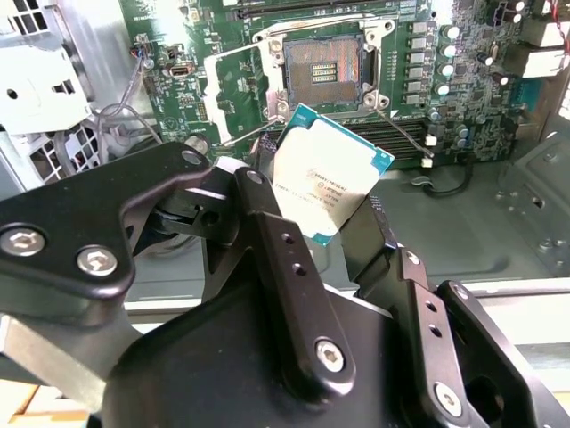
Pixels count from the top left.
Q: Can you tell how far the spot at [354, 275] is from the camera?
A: 13.7 cm
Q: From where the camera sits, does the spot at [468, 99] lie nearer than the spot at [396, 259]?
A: No
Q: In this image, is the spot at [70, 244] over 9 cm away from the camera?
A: No
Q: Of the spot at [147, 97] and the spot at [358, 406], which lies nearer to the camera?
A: The spot at [358, 406]
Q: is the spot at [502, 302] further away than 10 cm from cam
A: Yes
